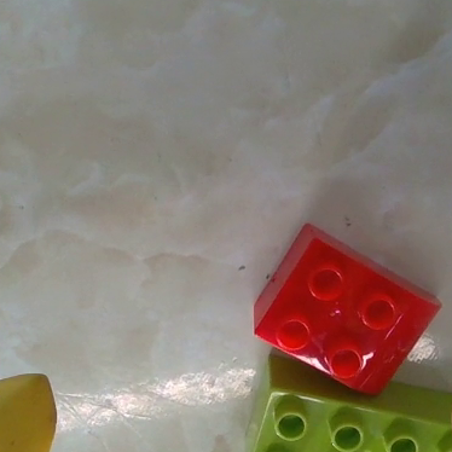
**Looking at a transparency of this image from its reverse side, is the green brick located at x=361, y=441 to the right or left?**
left

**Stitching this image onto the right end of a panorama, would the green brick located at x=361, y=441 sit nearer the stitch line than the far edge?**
no

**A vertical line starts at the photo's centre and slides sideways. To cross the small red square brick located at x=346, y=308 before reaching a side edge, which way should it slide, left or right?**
right

